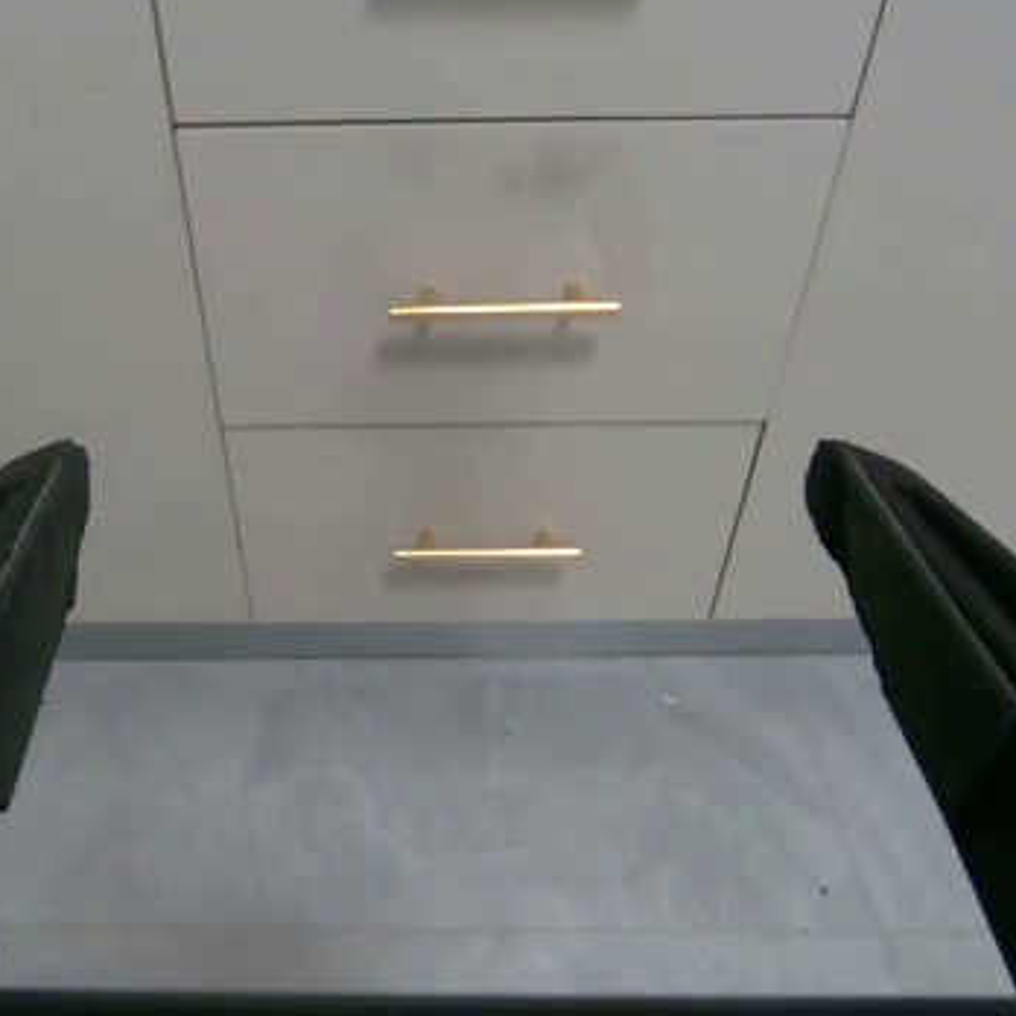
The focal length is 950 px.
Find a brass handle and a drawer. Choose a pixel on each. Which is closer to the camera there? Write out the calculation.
Brass handle: at (567, 310), depth ≈ 60.8 cm
Drawer: at (632, 489), depth ≈ 71.6 cm
Comparison: 60.8 < 71.6
Closer to the camera: brass handle
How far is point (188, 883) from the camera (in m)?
0.76
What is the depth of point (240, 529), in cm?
75.3
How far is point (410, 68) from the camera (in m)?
0.52
